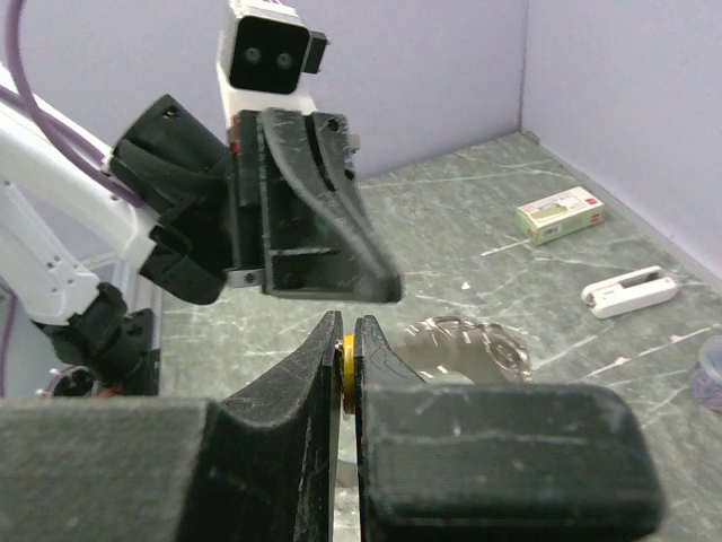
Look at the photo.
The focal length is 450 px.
1. Which way should the gripper drift, left or right, to steer clear of the white clip?
left
2. Which side of the image is free of the white clip, left or right?
left
